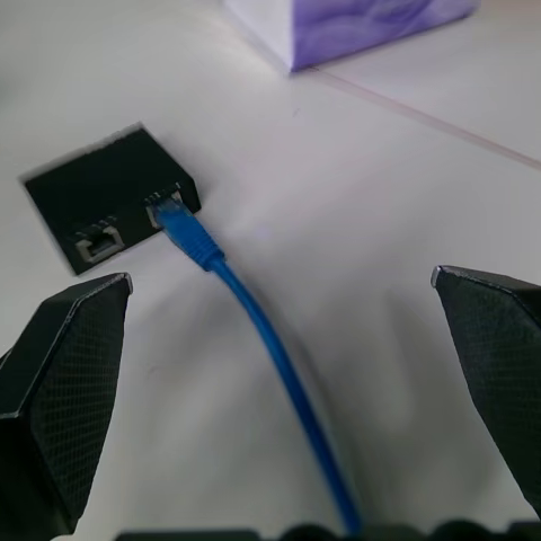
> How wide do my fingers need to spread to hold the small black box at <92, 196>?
That'd be about 51 mm.
